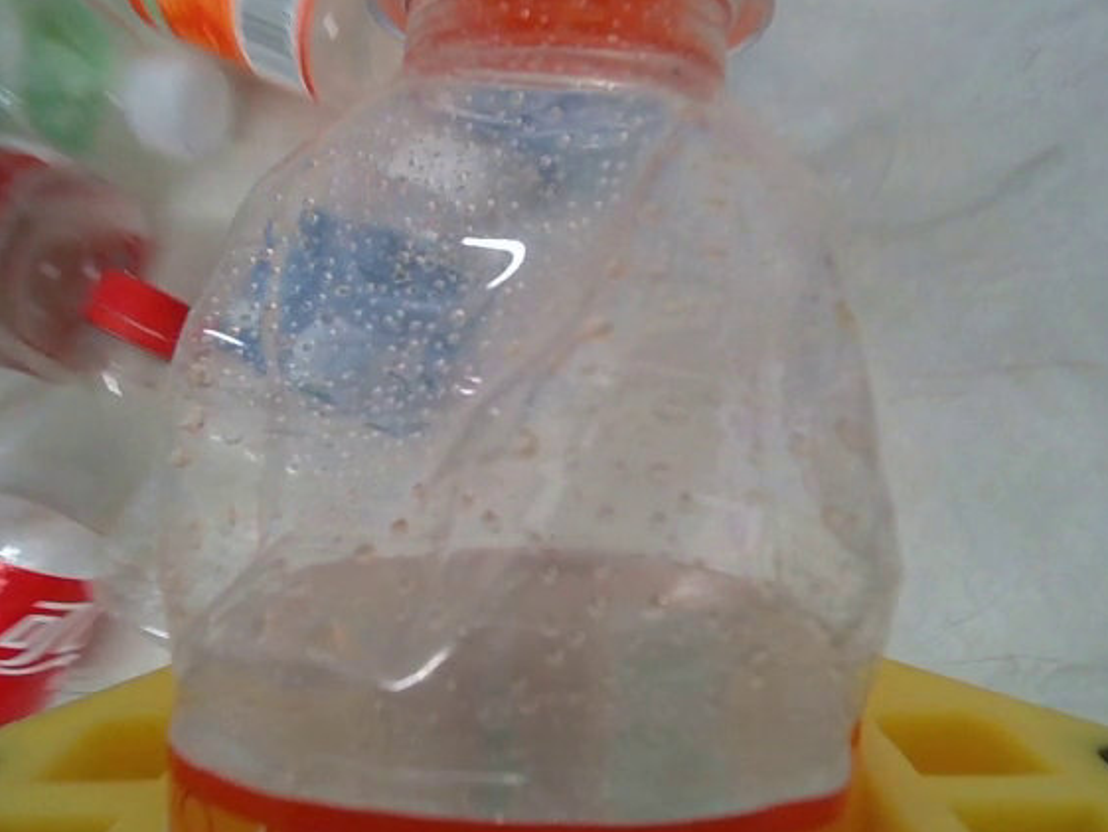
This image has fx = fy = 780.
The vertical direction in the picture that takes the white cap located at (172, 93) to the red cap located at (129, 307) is down.
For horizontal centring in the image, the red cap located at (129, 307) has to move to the right.
